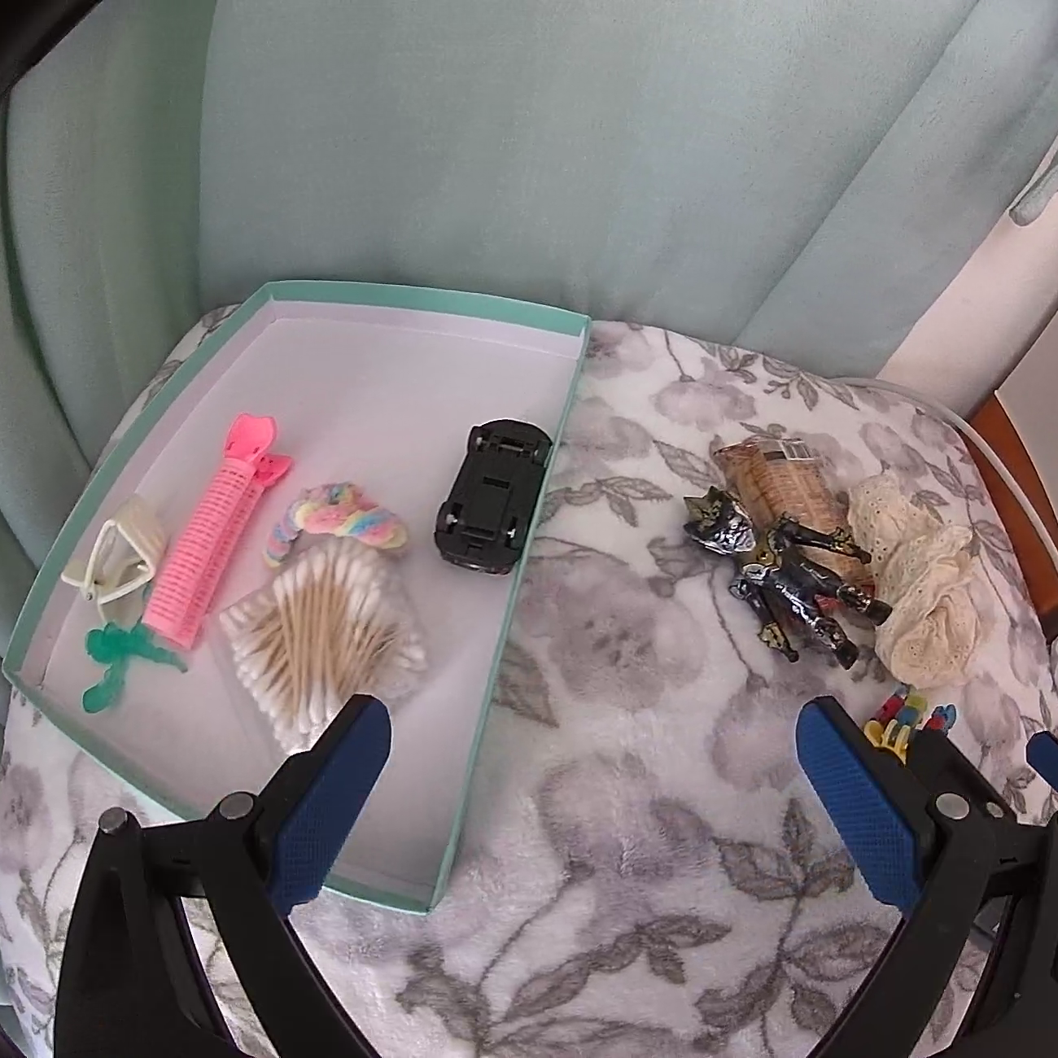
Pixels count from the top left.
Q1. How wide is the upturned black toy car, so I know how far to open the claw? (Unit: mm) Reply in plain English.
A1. Just about 34 mm.

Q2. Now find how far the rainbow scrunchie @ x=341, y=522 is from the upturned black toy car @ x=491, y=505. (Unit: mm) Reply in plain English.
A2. Around 58 mm.

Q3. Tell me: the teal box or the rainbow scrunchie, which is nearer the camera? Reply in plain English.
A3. The rainbow scrunchie is nearer.

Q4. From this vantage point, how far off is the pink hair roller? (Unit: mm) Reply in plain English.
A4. Approximately 158 mm.

